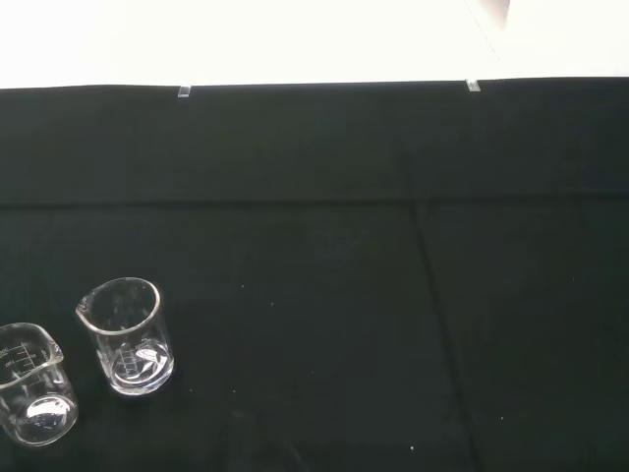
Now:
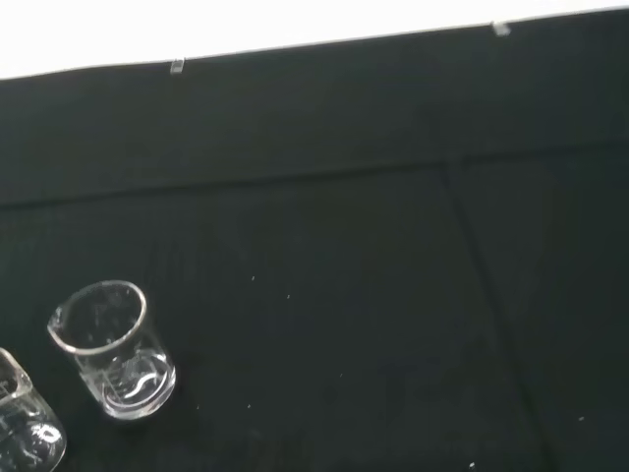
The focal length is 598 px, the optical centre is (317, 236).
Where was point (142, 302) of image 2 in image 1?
[157, 297]
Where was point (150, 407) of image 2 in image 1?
[151, 386]
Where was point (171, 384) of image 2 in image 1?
[169, 370]
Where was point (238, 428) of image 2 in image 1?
[223, 408]
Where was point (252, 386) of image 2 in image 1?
[237, 375]
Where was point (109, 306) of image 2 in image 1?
[125, 298]
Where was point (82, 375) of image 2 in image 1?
[99, 352]
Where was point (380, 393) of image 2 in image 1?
[343, 388]
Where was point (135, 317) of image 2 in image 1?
[147, 309]
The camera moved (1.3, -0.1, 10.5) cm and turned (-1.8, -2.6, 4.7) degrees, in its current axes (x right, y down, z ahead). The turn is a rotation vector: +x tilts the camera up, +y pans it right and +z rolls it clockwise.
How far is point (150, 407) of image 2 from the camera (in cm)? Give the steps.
In image 1: (151, 386)
Lens distortion: small
Corrected for the turn = (151, 386) rotated by (1.8, 2.6, -4.7) degrees = (193, 376)
Shift in x = 193 − 150 = 43 px
Pixels from centre = 193 − 317 = -124 px
Depth = (focal length × move right − pixels from centre × move ahead) ÷ shift = (598 × 1.3 − (-124) × 10.5) ÷ 43 = (777.4 − (-1302)) ÷ 43 = 2079.4 ÷ 43 = 48.4 cm
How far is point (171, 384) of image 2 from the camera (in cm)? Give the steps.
In image 1: (169, 370)
Lens distortion: small
Corrected for the turn = (169, 370) rotated by (1.8, 2.6, -4.7) degrees = (209, 360)
Shift in x = 209 − 171 = 38 px
Pixels from centre = 209 − 317 = -108 px
Depth = (focal length × move right − pixels from centre × move ahead) ÷ shift = (598 × 1.3 − (-108) × 10.5) ÷ 38 = (777.4 − (-1134)) ÷ 38 = 1911.4 ÷ 38 = 50.3 cm
